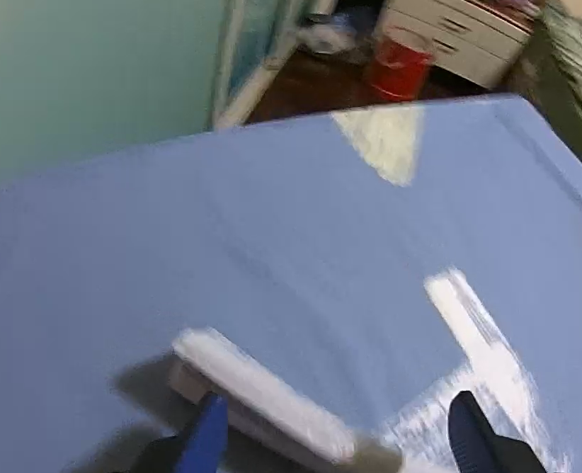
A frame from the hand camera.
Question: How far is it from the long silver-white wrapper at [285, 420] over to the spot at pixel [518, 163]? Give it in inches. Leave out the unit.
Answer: 9.2

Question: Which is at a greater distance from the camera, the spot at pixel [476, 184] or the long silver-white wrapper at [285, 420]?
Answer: spot at pixel [476, 184]

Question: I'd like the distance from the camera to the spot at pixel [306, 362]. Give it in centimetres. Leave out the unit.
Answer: 15.6

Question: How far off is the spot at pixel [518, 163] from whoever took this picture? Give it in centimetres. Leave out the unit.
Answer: 26.0

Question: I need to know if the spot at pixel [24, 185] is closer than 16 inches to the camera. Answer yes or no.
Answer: Yes.

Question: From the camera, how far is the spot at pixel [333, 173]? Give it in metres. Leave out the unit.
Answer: 0.214

